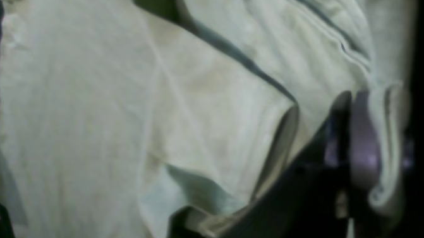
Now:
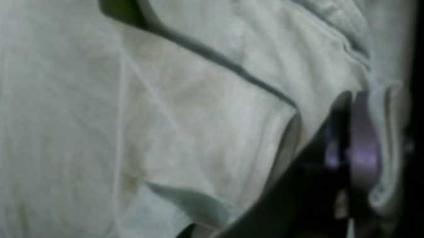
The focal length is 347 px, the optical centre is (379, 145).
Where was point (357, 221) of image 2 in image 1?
on the gripper
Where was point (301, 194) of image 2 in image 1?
on the gripper
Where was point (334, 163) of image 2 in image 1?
on the gripper
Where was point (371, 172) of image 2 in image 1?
moved
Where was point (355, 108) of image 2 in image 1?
on the gripper
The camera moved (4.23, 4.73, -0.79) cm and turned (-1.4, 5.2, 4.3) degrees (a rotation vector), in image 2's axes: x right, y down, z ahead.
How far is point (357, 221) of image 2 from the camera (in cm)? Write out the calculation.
In image 1: it moves with the camera, so can't triangulate
Estimated depth ≈ 9.6 cm
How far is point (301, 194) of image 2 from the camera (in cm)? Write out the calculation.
In image 1: it moves with the camera, so can't triangulate
Estimated depth ≈ 7.5 cm
